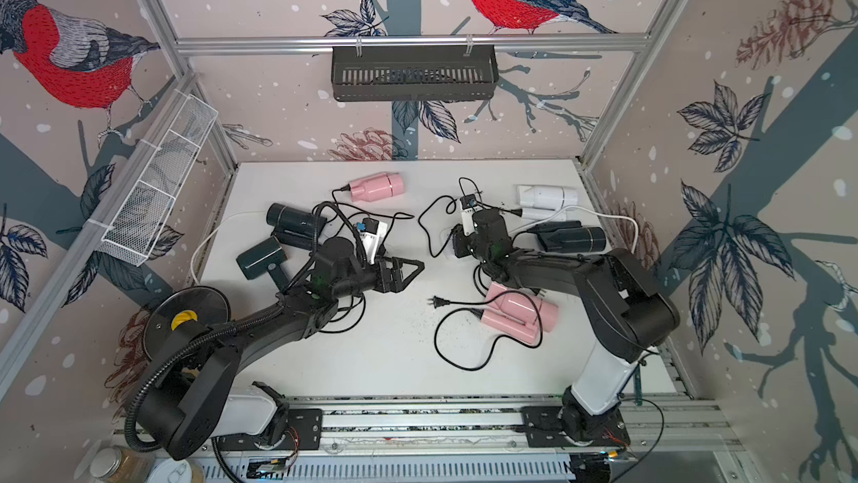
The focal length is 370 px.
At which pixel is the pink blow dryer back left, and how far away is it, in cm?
(373, 188), 108.8 cm
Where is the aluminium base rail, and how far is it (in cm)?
(399, 424), 76.1 cm
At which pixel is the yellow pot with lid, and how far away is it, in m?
(180, 317), 0.755 m
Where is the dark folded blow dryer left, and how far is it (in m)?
(299, 228), 1.012 m
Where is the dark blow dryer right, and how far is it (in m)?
(571, 237), 0.968 m
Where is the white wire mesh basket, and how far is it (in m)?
(189, 123), 1.051 m
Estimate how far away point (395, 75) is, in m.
1.064
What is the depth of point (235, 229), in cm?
106.3
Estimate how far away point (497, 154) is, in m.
1.257
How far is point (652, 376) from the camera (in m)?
0.811
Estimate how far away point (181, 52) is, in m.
0.940
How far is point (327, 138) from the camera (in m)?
1.206
